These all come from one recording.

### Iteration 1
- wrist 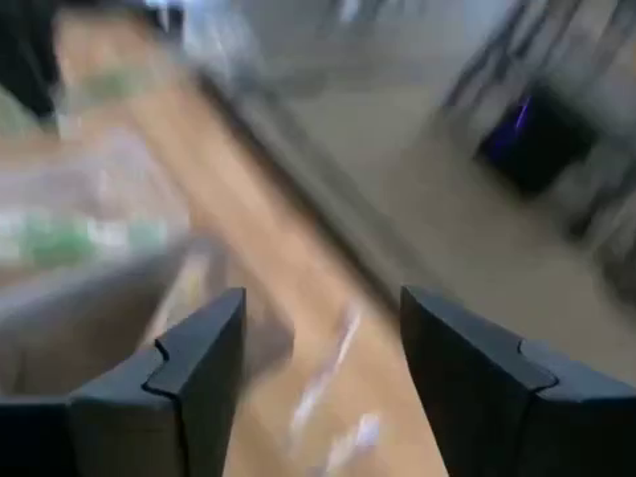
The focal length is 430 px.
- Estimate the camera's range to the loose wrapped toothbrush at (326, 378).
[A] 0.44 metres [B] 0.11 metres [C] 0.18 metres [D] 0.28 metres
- [A] 0.44 metres

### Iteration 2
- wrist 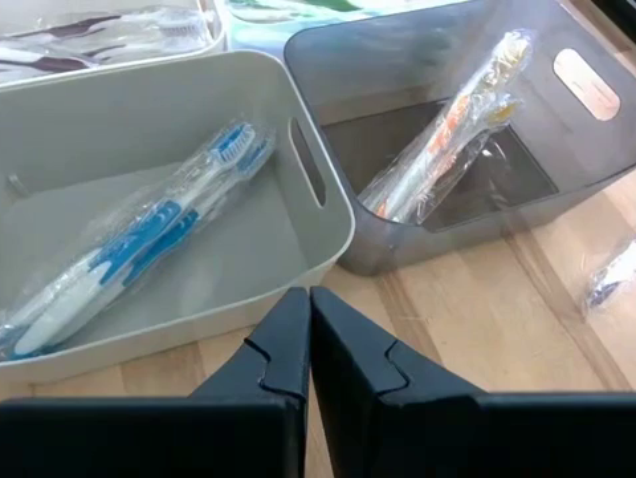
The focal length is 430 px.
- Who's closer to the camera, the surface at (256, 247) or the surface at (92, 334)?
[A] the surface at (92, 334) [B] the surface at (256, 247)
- [A] the surface at (92, 334)
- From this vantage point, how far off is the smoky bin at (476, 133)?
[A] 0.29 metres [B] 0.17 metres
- [A] 0.29 metres

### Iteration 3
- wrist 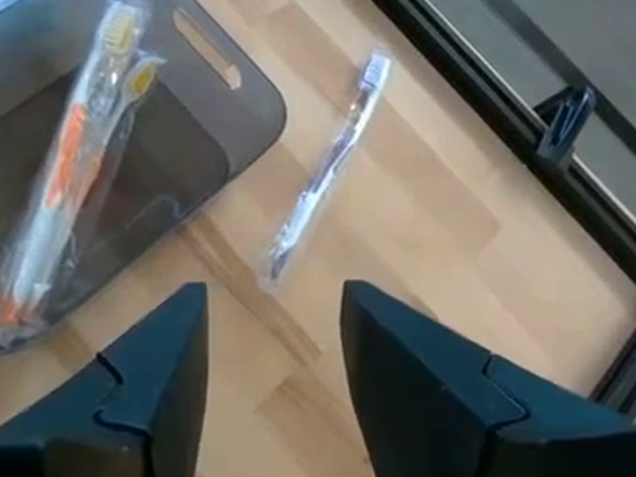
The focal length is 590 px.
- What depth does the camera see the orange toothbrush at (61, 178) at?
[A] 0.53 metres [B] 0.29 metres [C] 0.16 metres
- [B] 0.29 metres
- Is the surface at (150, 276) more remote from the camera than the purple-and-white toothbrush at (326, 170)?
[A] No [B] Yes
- [A] No
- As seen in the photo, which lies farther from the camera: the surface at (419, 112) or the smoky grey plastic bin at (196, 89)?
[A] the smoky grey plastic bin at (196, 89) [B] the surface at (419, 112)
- [B] the surface at (419, 112)

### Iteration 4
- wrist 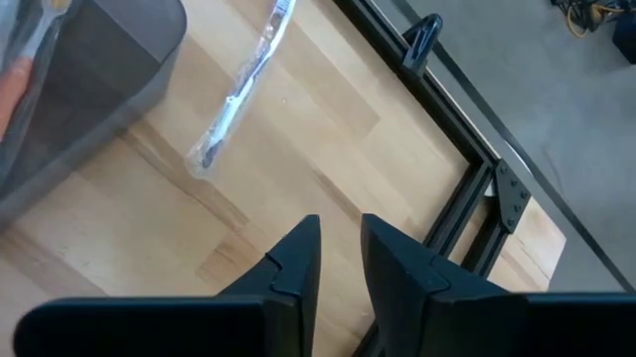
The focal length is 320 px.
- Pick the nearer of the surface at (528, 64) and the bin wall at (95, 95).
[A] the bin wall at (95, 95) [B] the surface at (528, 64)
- [A] the bin wall at (95, 95)
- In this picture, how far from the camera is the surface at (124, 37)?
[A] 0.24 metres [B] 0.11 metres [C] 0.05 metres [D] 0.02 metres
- [A] 0.24 metres
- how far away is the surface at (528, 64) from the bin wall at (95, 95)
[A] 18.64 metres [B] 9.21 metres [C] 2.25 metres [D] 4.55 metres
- [C] 2.25 metres
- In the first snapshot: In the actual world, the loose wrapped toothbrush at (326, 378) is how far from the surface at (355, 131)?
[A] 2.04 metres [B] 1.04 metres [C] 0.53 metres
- [A] 2.04 metres
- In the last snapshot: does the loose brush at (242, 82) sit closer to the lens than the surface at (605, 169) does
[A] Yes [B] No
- [A] Yes
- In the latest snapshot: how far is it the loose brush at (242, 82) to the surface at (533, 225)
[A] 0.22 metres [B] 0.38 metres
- [B] 0.38 metres
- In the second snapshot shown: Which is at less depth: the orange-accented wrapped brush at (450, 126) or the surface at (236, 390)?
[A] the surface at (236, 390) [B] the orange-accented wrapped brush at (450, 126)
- [A] the surface at (236, 390)
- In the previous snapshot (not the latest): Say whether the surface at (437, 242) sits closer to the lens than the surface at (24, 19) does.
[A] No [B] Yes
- [A] No
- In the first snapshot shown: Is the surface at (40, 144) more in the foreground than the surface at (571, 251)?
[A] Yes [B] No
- [A] Yes
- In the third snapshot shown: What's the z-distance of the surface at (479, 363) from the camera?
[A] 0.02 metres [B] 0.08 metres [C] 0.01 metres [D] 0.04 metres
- [B] 0.08 metres
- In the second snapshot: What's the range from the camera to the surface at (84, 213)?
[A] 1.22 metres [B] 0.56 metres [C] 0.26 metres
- [C] 0.26 metres
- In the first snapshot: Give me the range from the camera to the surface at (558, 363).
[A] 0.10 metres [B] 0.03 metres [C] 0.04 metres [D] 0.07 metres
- [D] 0.07 metres
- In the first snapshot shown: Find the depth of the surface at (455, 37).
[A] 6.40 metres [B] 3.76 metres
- [B] 3.76 metres
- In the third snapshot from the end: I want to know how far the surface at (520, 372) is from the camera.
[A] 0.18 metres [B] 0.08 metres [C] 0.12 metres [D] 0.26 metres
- [D] 0.26 metres
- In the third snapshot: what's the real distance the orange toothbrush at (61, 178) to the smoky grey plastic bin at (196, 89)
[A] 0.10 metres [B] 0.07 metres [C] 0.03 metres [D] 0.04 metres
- [A] 0.10 metres
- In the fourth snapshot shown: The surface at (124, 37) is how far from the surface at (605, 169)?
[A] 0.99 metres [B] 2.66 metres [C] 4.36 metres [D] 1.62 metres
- [B] 2.66 metres
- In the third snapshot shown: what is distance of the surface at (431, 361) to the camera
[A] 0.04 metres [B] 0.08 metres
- [B] 0.08 metres
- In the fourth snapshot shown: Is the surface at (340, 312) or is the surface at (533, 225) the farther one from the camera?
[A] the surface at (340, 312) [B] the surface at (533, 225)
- [B] the surface at (533, 225)
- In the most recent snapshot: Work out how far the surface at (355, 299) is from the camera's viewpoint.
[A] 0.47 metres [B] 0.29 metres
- [B] 0.29 metres
